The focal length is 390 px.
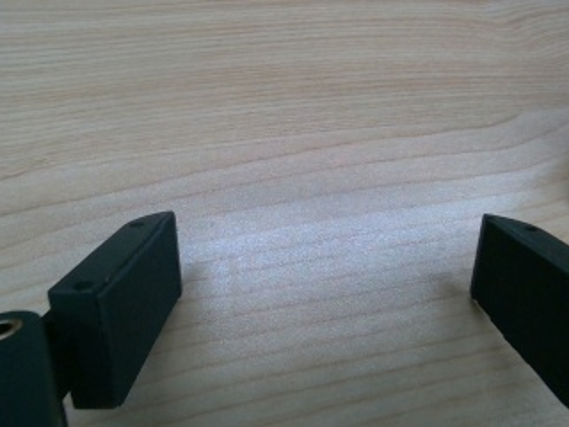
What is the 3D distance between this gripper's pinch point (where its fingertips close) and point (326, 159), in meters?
0.027

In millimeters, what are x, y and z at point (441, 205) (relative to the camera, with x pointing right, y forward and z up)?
(48, 117, 2)

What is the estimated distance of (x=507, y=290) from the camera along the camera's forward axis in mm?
79

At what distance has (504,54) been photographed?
0.149 meters

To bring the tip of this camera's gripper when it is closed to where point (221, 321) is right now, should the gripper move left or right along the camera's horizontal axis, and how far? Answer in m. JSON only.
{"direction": "left", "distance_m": 0.027}

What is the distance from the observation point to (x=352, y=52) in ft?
0.486

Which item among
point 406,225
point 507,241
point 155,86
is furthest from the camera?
point 155,86

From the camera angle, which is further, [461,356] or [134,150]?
[134,150]

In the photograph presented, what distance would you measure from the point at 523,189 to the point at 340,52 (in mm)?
82

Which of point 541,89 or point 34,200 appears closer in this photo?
point 34,200

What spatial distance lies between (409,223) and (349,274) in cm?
2.5

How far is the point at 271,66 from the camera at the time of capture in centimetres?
14.4

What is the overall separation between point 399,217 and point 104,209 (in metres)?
0.088

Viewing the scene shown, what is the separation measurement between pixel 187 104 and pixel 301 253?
0.068m

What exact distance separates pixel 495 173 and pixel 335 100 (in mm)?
58

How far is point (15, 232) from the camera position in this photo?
11.1 centimetres

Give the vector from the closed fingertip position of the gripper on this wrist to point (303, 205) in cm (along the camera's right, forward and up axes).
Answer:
(-0.6, 0.3, 1.0)

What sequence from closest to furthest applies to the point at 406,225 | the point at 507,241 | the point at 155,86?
the point at 507,241 < the point at 406,225 < the point at 155,86

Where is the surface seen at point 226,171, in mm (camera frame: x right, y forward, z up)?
(-18, 121, 13)

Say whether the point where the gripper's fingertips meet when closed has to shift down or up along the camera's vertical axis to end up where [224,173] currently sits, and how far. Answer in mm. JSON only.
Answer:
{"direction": "up", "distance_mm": 20}

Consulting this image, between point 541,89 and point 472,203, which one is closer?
point 472,203

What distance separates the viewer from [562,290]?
0.065 meters

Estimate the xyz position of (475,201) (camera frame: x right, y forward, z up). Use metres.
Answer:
(0.059, 0.117, 0.004)

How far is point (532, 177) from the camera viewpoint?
0.122m

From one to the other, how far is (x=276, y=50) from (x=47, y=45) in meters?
0.087

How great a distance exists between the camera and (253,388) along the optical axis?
92 mm

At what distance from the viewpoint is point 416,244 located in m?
0.111
